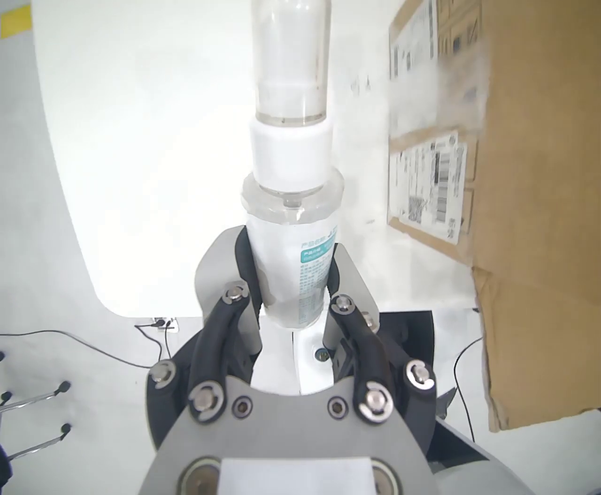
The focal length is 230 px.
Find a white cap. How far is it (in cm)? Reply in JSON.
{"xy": [291, 159], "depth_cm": 6.8}
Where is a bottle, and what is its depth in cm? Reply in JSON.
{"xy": [293, 190], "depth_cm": 7.4}
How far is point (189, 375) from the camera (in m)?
0.07
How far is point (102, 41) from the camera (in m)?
0.24
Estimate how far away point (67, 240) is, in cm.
98.2
